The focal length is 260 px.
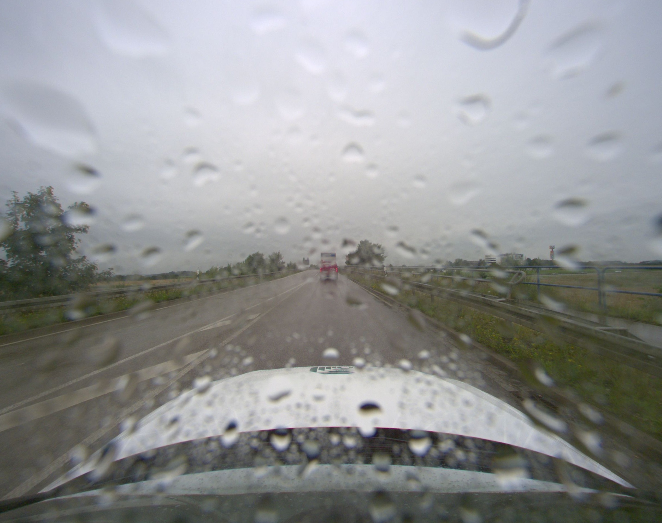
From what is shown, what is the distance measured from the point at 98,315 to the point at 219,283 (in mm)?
9795

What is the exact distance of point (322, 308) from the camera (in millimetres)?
9459

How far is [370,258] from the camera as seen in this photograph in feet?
178

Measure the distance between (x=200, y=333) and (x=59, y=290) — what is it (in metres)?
8.86

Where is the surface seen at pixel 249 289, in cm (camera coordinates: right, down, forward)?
(-574, 190, 1836)

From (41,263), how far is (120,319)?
185 inches

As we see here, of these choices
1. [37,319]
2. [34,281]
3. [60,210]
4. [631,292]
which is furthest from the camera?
[60,210]

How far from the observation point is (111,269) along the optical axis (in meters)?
13.2

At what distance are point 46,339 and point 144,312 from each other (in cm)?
357

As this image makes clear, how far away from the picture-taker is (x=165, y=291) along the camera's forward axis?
12456mm

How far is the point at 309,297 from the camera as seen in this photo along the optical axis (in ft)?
42.0

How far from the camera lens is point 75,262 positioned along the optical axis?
11.6m

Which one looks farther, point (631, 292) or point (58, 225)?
point (58, 225)

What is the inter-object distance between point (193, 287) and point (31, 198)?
24.3 ft

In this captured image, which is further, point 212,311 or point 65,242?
point 65,242

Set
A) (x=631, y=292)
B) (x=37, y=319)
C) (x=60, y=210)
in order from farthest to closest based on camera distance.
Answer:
(x=60, y=210), (x=37, y=319), (x=631, y=292)

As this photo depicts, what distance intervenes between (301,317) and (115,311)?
6.74m

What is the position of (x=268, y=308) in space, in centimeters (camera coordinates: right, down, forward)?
(-226, 169, 954)

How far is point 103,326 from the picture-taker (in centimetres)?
753

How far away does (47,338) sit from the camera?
630 centimetres

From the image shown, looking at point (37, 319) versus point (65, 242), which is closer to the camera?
point (37, 319)

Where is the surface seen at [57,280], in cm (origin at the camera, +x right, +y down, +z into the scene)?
(-1127, 78, 1074)

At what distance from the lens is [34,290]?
10235 mm
